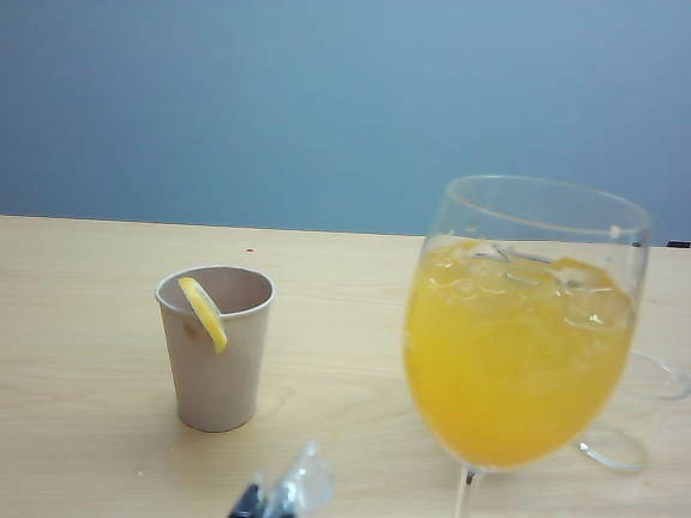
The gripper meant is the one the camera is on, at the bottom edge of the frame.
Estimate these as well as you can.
Is my end effector aligned on the lemon slice inside 2 inches?
(A) No
(B) Yes
(A) No
gripper pushed 10 inches where it points... still short of the lemon slice?
(A) Yes
(B) No
(B) No
